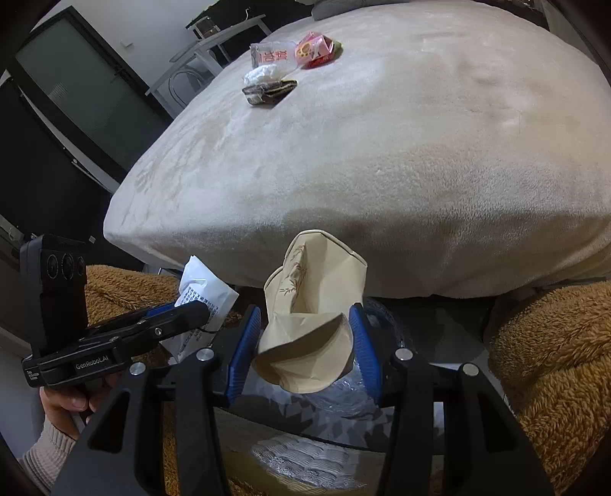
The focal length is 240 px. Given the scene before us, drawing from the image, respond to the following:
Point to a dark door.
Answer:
(76, 95)

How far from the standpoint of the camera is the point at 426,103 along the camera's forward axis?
15.2cm

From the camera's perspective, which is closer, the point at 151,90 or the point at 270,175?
the point at 270,175

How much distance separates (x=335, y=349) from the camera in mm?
114

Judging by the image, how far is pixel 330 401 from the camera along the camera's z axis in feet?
1.364

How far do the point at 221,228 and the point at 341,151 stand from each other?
0.489 feet

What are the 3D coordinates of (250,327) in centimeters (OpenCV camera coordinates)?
(-2.3, 3.3, 9.9)

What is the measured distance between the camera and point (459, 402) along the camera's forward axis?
0.171 feet

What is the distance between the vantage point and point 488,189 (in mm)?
123

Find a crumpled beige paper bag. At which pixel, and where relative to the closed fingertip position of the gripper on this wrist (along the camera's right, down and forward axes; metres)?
(313, 316), offset (0.004, -0.008, -0.026)

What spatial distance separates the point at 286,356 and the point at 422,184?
14.3cm

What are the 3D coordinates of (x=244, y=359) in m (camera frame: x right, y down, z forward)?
(-0.023, 0.042, 0.083)

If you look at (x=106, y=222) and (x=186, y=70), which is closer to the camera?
(x=106, y=222)

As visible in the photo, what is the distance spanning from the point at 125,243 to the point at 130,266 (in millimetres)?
1007

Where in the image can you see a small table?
[214,38]

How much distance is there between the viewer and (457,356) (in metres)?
0.416

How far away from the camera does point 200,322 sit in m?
0.150

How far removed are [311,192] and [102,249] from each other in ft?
4.475

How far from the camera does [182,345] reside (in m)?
0.147
